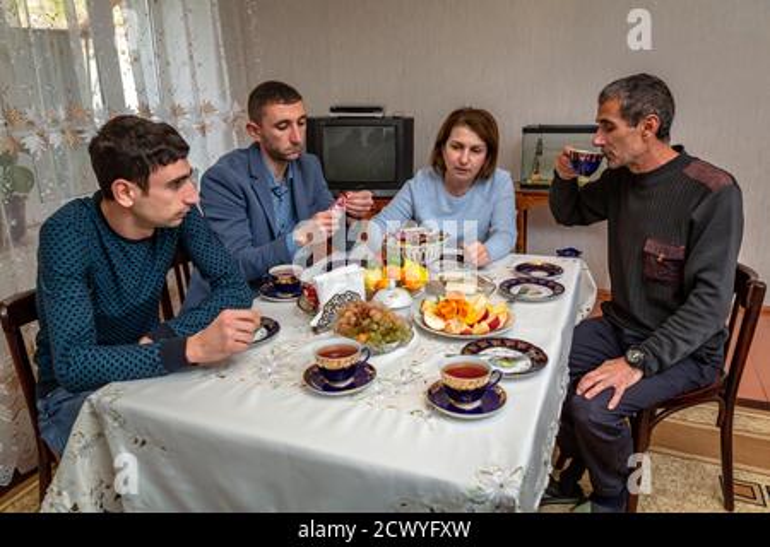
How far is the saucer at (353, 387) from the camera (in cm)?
105.9
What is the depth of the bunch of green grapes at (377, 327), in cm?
120.9
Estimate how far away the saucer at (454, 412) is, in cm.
97.2
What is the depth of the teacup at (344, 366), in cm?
104.4
